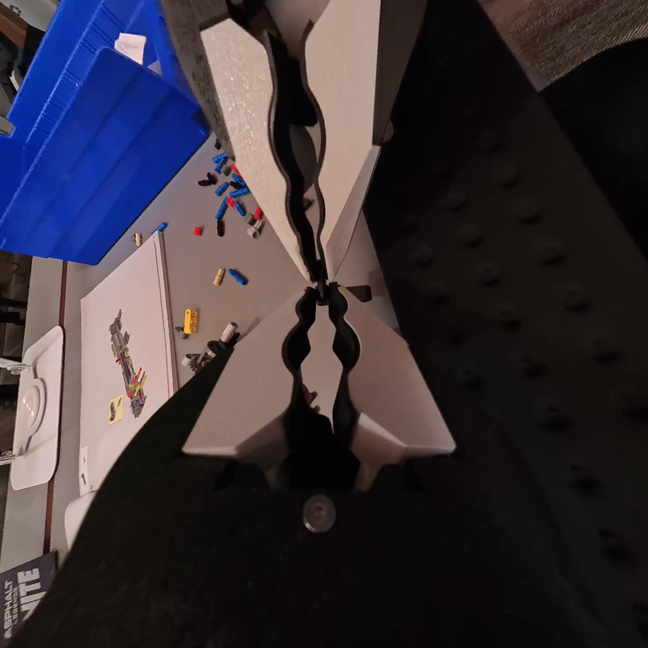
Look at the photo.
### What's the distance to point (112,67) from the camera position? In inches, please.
around 8.7 in

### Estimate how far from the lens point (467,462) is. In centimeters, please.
around 6.2 cm

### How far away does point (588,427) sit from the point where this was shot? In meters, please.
around 0.103 m

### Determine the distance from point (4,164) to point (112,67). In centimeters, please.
around 30.5 cm

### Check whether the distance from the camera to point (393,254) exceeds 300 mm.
nope

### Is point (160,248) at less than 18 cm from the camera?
nope

